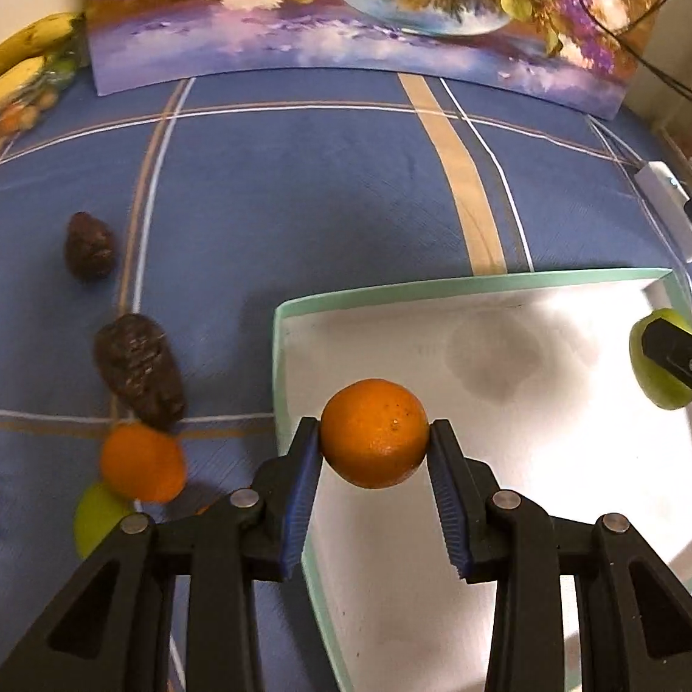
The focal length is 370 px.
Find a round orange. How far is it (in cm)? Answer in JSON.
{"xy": [372, 424], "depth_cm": 10.1}
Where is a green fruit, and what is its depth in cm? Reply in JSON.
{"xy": [660, 385], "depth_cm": 12.7}
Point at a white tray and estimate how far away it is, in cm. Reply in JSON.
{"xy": [521, 361], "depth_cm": 19.1}
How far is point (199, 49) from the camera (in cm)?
22.6
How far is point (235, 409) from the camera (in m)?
0.159
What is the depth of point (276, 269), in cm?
18.6
